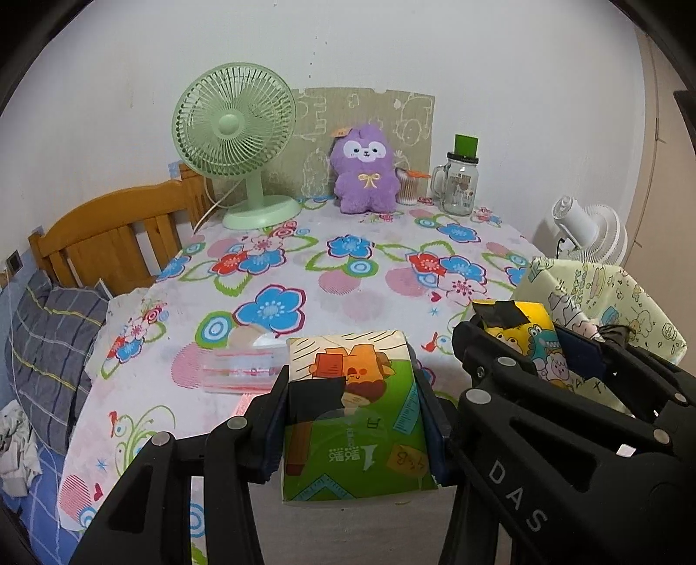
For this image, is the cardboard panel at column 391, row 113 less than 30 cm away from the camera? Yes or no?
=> no
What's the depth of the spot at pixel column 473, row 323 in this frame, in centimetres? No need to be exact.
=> Approximately 12 cm.
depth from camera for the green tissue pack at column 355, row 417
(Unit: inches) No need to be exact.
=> Close to 3 in.
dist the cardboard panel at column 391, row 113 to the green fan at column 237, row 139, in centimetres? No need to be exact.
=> Close to 39 cm.
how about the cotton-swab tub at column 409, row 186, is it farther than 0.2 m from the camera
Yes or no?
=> yes
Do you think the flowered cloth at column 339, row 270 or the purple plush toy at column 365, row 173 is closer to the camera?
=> That would be the flowered cloth.
